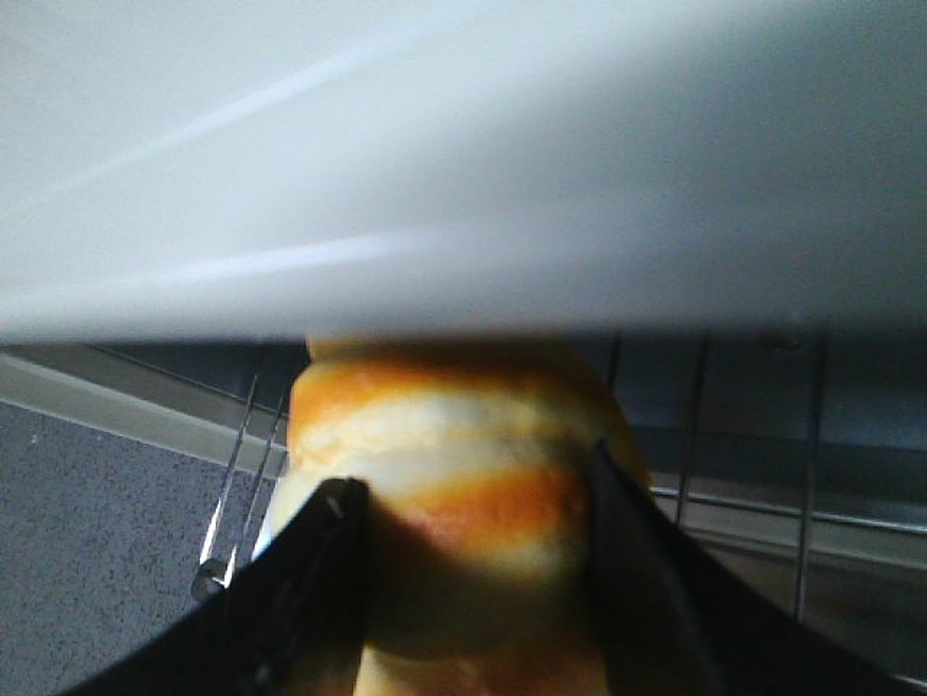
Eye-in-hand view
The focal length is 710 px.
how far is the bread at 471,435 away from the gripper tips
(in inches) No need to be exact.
1 inch.
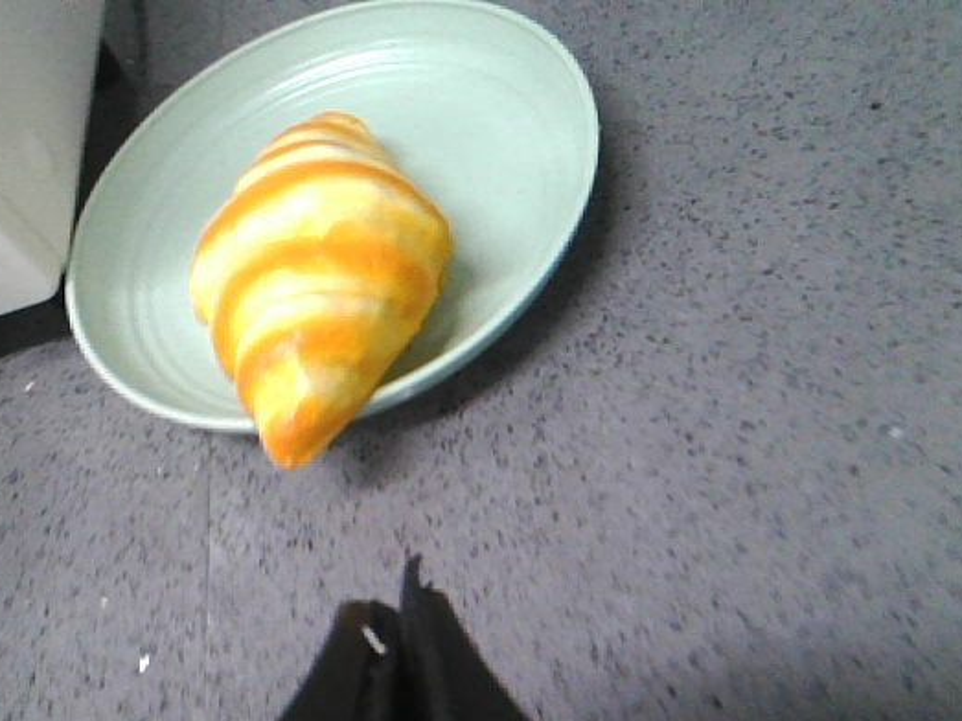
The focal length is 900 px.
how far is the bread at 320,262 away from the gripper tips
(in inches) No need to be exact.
6 inches.
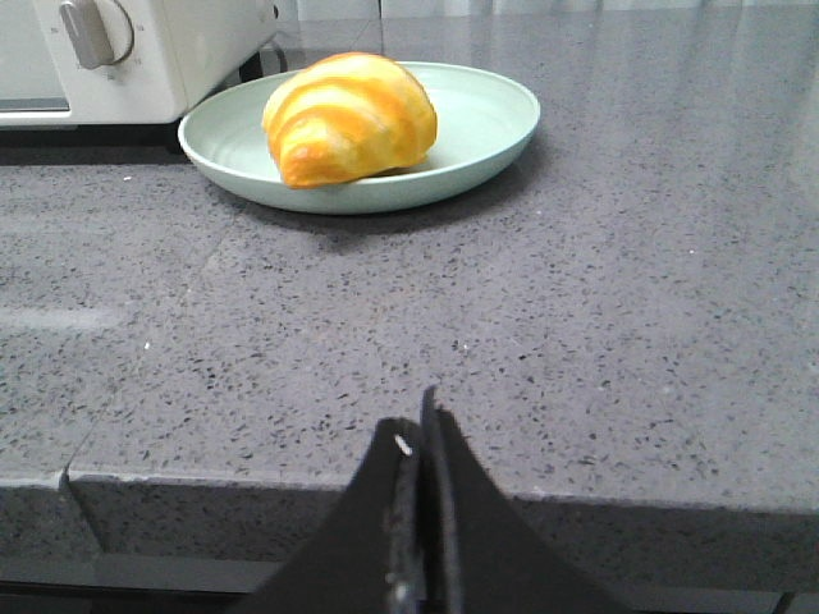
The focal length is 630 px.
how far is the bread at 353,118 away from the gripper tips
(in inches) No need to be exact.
7 inches.
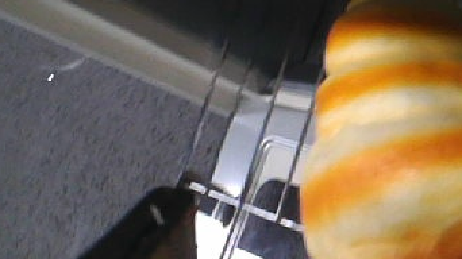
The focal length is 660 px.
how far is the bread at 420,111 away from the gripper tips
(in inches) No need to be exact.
2 inches.
